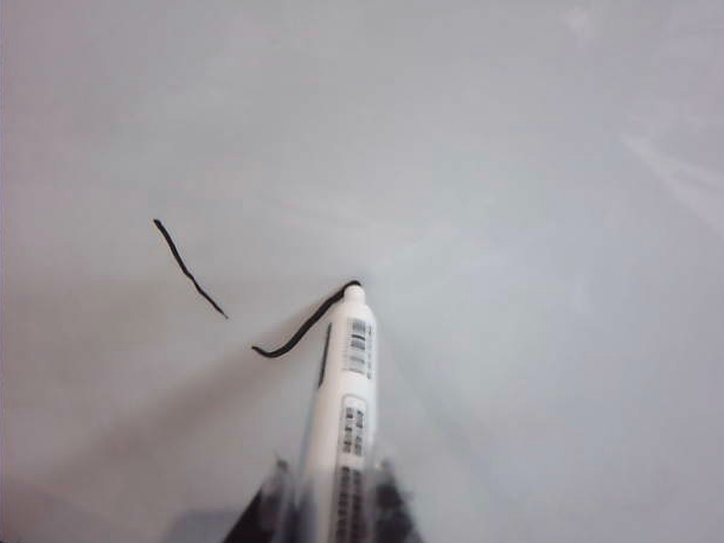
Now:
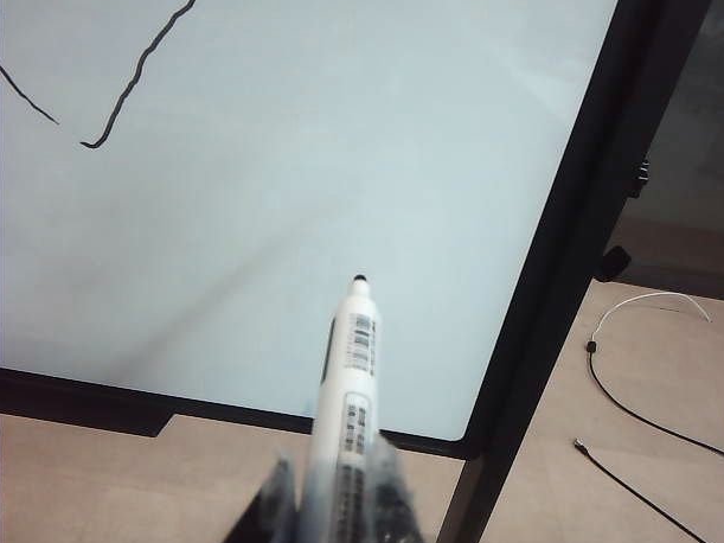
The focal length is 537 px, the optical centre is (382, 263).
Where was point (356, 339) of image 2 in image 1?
moved
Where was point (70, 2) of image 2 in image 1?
[288, 168]
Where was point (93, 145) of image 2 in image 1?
[269, 353]
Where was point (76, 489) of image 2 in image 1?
out of view
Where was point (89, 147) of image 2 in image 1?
[264, 356]
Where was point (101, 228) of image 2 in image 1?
[252, 457]
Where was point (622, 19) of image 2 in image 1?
out of view
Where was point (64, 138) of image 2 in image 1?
[235, 339]
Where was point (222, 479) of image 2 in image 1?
out of view
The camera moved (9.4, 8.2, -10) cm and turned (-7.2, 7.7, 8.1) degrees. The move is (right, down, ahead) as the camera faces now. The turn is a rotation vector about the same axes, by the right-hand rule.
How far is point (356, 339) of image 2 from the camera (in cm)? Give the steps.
Match in image 1: it moved, so can't triangulate
Depth ≈ 13.2 cm
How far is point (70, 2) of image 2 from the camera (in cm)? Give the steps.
Match in image 1: (288, 168)
Lens distortion: small
Without the rotation = (288, 168) rotated by (7.2, -7.7, -8.1) degrees = (189, 112)
Disparity in x = 189 - 70 = 119 px
Pixels from centre = 189 - 382 = -193 px
Depth = (focal length · move right - pixels from centre · move ahead) / disparity = (537 · 9.4 - (-193) · (-10)) / 119 = (5047.8 - 1930) / 119 = 3117.8 / 119 = 26.2 cm
